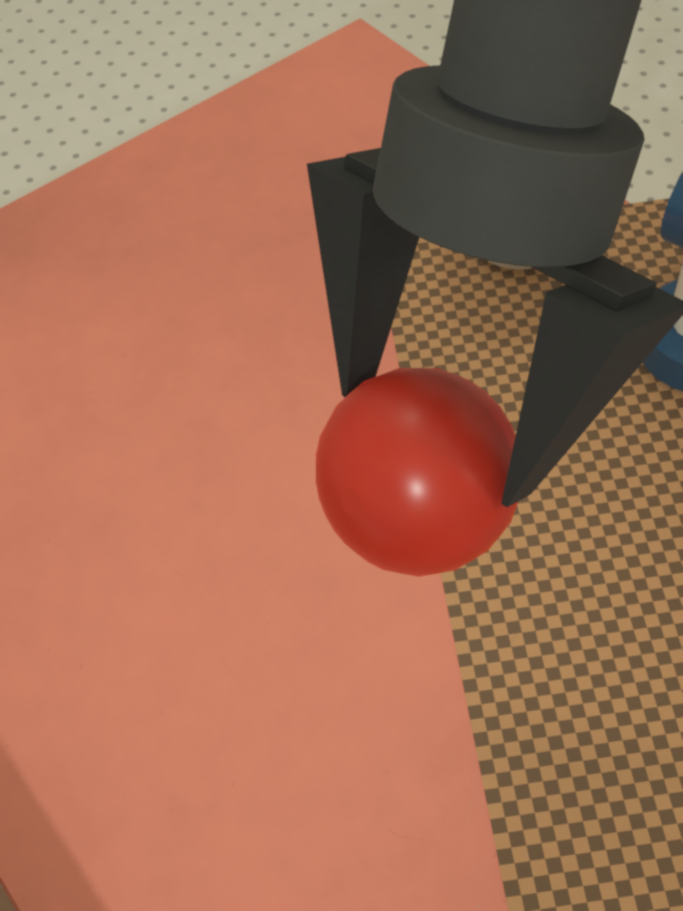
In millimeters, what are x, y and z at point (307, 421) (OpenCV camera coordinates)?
(-24, -24, 793)

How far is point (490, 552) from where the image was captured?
72.2 cm

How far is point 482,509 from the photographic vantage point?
15.98 inches

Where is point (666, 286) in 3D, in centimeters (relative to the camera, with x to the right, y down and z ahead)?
(23.1, -12.0, 79.7)

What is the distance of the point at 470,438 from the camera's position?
0.403m

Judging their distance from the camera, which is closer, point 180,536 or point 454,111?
point 454,111

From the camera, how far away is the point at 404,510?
0.401 meters

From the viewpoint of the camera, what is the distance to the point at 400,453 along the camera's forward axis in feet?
1.310

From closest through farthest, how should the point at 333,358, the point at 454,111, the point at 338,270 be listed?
the point at 454,111 < the point at 338,270 < the point at 333,358

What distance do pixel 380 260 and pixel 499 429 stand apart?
77mm

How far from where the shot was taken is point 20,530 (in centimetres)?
75.4

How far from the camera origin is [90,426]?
0.802 m

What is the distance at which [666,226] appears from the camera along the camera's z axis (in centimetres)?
69.9

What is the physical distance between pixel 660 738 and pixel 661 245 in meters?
0.402

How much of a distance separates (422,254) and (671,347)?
8.46 inches

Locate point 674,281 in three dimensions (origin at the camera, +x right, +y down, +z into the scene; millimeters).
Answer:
(238, -124, 800)

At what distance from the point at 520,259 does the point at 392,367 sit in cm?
47.0

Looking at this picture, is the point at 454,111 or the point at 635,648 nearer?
the point at 454,111

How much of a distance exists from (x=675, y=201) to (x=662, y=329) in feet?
1.179

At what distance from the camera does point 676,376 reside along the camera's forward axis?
0.774m

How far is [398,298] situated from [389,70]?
644 millimetres

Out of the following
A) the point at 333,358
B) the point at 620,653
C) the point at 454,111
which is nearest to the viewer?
the point at 454,111

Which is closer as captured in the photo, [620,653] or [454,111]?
[454,111]
